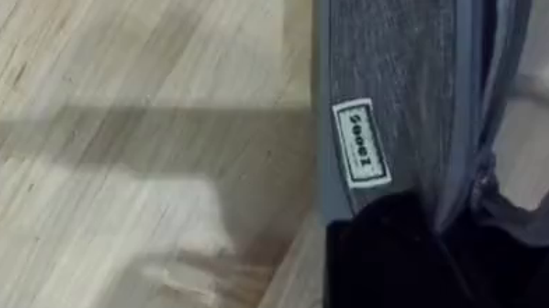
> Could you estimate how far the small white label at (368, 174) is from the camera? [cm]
The depth is 19.6 centimetres.
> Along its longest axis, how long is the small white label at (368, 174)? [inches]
It comes to about 1.4 inches.
